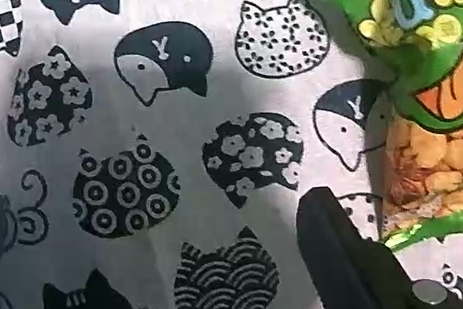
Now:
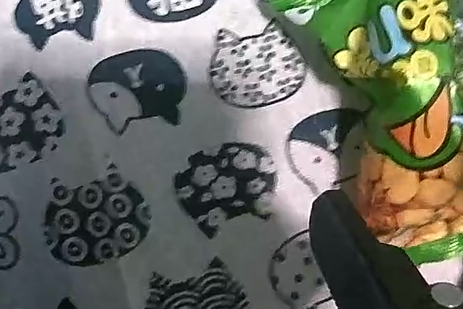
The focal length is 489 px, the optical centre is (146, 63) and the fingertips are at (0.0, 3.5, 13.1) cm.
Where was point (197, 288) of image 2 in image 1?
[228, 258]
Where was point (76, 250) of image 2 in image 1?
[106, 222]
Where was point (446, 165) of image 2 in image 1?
out of view
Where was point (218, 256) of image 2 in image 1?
[248, 226]
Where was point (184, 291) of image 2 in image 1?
[214, 261]
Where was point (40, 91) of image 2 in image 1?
[67, 64]
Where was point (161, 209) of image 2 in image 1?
[191, 180]
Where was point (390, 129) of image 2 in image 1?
[416, 95]
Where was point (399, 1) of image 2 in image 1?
out of view
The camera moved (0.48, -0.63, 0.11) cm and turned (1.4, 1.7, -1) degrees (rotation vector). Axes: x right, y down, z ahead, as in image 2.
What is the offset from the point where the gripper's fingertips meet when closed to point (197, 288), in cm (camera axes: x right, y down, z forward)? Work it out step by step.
Match in image 1: (228, 258)
Lens distortion: too large to triangulate
Depth ≈ 16.2 cm
Right of the camera ≈ 1.8 cm
Down from the camera ≈ 8.1 cm
Offset = (right, down, depth) − fingertips = (1.8, 8.1, 16.2) − (0.0, 3.5, 13.1) = (1.8, 4.6, 3.1) cm
Between the fingers? no
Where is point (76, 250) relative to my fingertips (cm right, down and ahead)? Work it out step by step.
Match in image 1: (106, 222)
Lens distortion: too large to triangulate
Depth ≈ 16.5 cm
Right of the camera ≈ -2.5 cm
Down from the camera ≈ 6.7 cm
Offset = (right, down, depth) − fingertips = (-2.5, 6.7, 16.5) − (0.0, 3.5, 13.1) = (-2.5, 3.2, 3.4) cm
Between the fingers? no
